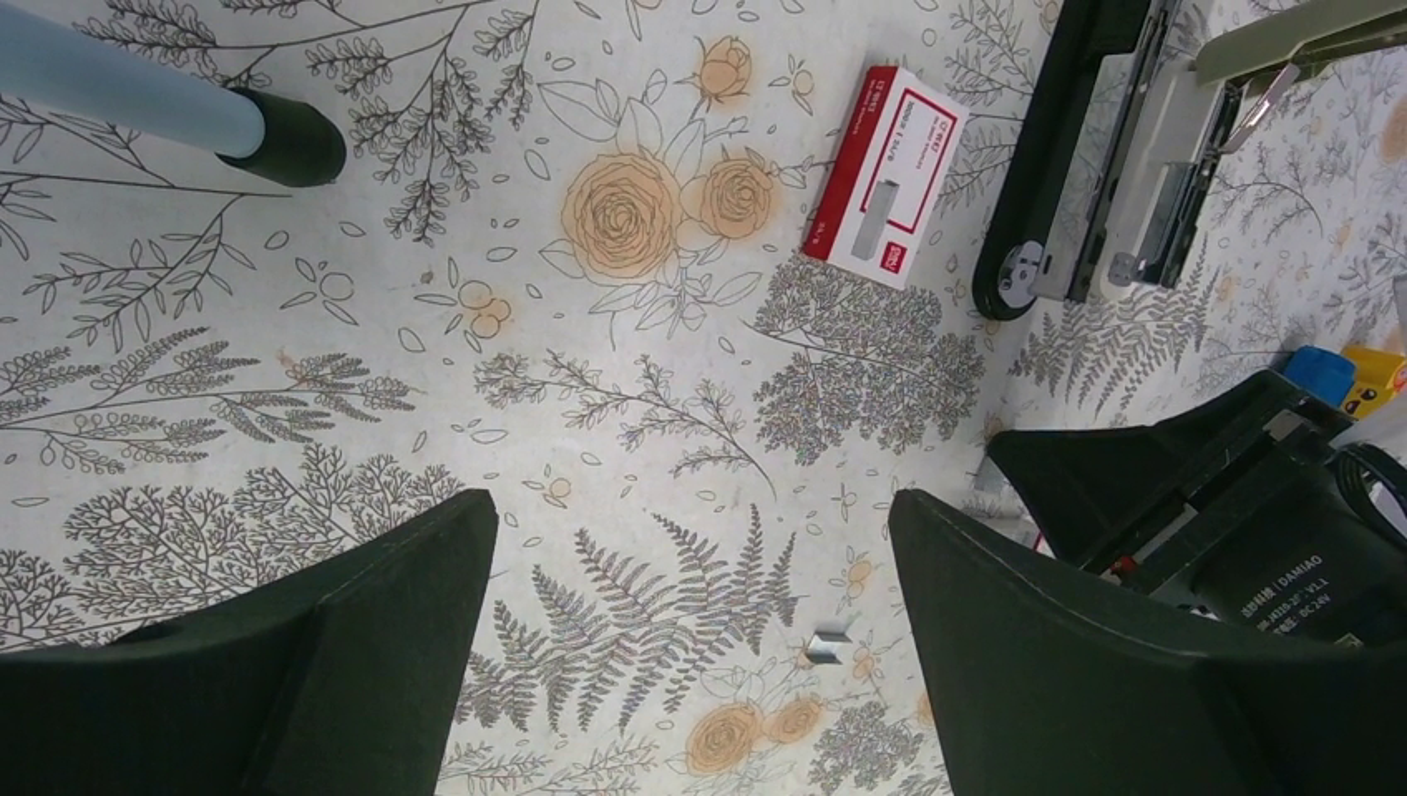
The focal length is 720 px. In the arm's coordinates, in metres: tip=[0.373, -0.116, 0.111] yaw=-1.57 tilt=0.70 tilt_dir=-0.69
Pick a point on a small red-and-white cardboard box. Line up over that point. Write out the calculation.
Small red-and-white cardboard box: pixel (896, 156)
Going straight down, the gripper lands at: (556, 372)
Offset right in the picture ≈ 0.119 m
Offset up in the picture ≈ 0.065 m
Picture right, in the arm's axes = (cos(yaw), sin(yaw)) = (cos(-1.57), sin(-1.57)) = (0.001, -1.000)
Picture up, in the arm's axes = (-sin(yaw), cos(yaw)) = (1.000, 0.001)
Move = offset right × picture right + offset up × picture up = 0.119 × (0.001, -1.000) + 0.065 × (1.000, 0.001) = (0.065, -0.119) m
Goal = tip + move = (0.373, -0.116) + (0.065, -0.119) = (0.438, -0.235) m
Distance to move = √(0.065² + (-0.119)²) = 0.136 m
Lined up before the move (within 0.02 m)? 0.136 ≥ 0.02, so no
